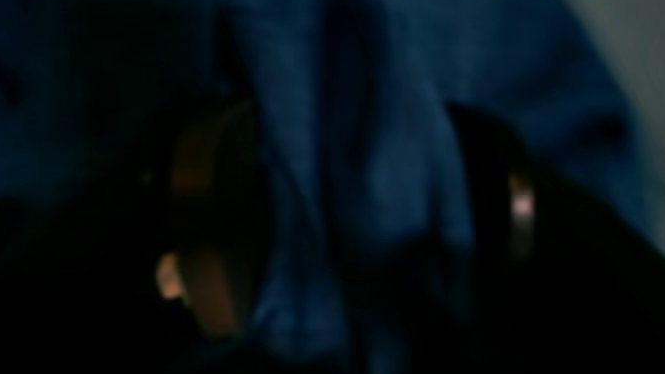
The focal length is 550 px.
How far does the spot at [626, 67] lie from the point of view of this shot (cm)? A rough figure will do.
11 cm.
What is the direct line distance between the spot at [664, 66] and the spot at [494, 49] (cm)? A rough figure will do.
4 cm.
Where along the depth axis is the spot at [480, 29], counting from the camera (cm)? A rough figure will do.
10 cm.
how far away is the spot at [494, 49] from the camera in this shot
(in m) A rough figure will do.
0.10 m.
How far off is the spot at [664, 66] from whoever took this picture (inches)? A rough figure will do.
4 in.
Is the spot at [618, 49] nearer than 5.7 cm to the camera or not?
No.
